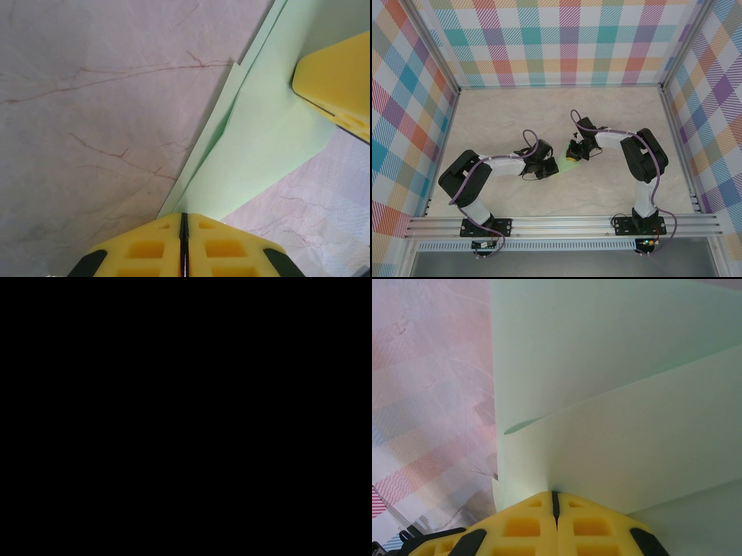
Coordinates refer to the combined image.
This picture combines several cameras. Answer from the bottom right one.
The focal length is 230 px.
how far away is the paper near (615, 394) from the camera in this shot approximately 57 millimeters
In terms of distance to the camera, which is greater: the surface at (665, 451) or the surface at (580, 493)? the surface at (580, 493)
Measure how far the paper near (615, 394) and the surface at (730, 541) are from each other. approximately 48 millimeters
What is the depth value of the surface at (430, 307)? approximately 84 millimeters
